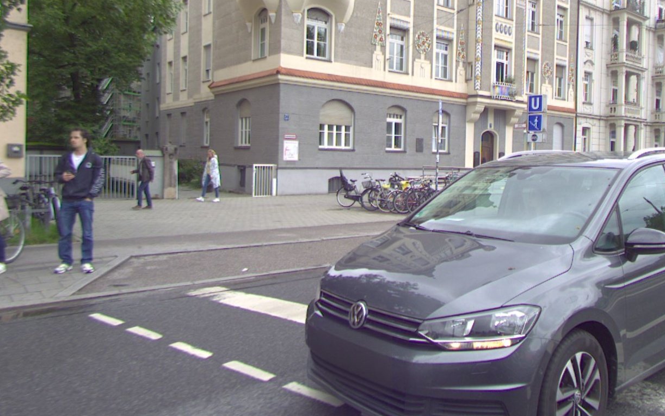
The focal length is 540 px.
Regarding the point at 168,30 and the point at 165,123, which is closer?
the point at 168,30

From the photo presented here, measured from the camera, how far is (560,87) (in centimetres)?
3454

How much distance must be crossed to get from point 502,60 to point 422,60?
773 centimetres

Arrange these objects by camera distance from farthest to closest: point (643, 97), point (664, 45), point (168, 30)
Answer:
point (664, 45), point (643, 97), point (168, 30)

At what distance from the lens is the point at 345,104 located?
79.8ft

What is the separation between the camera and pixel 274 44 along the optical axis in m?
22.5

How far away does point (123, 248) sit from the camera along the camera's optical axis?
893 centimetres

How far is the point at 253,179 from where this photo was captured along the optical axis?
21.9 metres

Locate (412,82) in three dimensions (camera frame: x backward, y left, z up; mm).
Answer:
(-26232, -3995, 5997)

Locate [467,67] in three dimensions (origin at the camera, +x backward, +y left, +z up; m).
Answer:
(-28.45, -7.34, 7.35)

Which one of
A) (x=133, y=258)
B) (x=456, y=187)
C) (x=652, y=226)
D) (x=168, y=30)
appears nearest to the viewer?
(x=652, y=226)

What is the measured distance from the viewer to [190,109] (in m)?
35.9

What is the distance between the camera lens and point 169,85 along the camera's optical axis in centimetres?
3994

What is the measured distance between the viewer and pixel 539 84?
1278 inches

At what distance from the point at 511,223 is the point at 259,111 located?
65.7 feet

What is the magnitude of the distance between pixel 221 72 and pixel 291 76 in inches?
247

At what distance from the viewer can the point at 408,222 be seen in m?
4.17

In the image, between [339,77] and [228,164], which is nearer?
[339,77]

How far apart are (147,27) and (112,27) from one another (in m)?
0.57

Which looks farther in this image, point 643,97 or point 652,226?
point 643,97

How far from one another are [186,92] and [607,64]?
2976cm

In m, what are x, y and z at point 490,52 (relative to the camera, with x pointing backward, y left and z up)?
(-28.30, -8.61, 8.18)

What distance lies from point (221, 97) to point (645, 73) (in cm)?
3127
